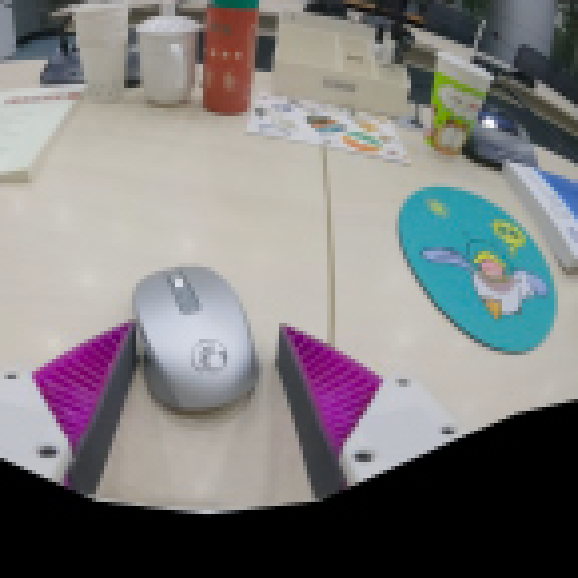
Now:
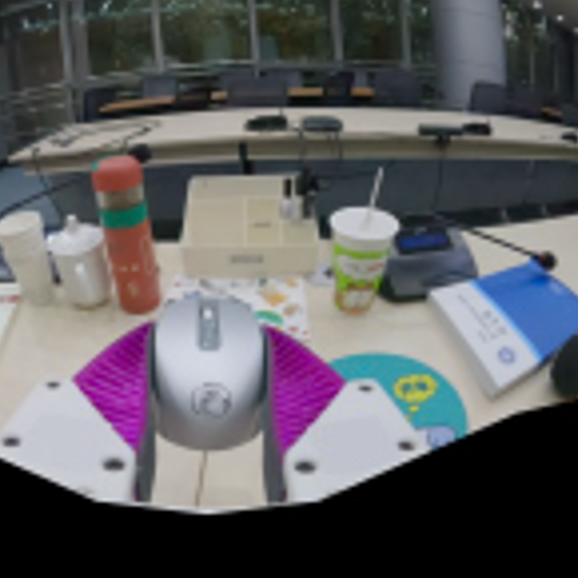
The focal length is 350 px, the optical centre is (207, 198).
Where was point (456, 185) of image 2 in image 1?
hidden
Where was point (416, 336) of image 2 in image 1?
[499, 193]
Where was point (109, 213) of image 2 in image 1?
out of view
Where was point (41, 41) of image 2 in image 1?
out of view
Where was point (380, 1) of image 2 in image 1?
out of view
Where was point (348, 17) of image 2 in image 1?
out of view
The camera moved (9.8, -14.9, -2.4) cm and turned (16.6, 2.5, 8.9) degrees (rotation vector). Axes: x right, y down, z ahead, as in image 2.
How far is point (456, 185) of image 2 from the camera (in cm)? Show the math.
In image 1: hidden, so can't triangulate
Estimated depth ≈ 213.4 cm
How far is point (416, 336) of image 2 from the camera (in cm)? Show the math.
In image 1: (499, 193)
Lens distortion: too large to triangulate
Estimated depth ≈ 37.5 cm
